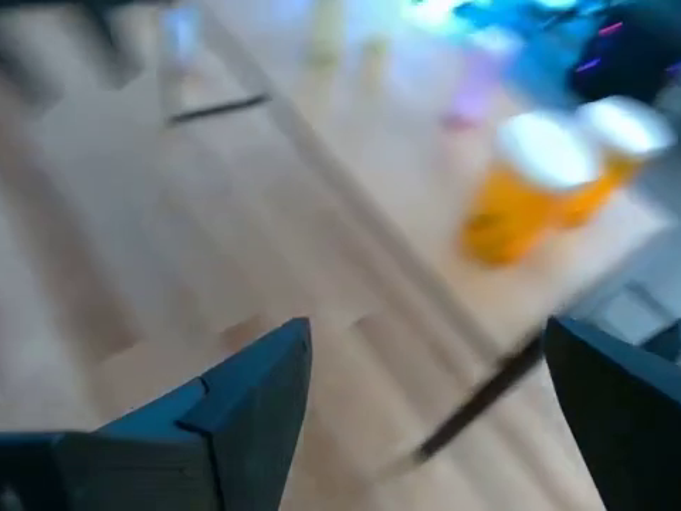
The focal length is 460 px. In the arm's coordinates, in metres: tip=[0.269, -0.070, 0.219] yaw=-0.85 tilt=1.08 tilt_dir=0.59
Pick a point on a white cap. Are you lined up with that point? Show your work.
White cap: pixel (551, 151)
Where the gripper would land if it went straight down: below the image
Error right in the image: about 0.072 m
Error up in the image: about 0.122 m
Image right, in the arm's axes = (cos(yaw), sin(yaw)) = (cos(-0.85), sin(-0.85)) = (0.660, -0.751)
Image up, in the arm's axes = (-sin(yaw), cos(yaw)) = (0.751, 0.660)
Move = error right * image right + error up * image up = 0.072 * (0.660, -0.751) + 0.122 * (0.751, 0.660) = (0.139, 0.026) m
Target = tip + move = (0.269, -0.070) + (0.139, 0.026) = (0.408, -0.044) m
Length of the move = sqrt(0.139^2 + 0.026^2) = 0.141 m
Lined up (within 0.02 m)? 0.141 >= 0.02, so no
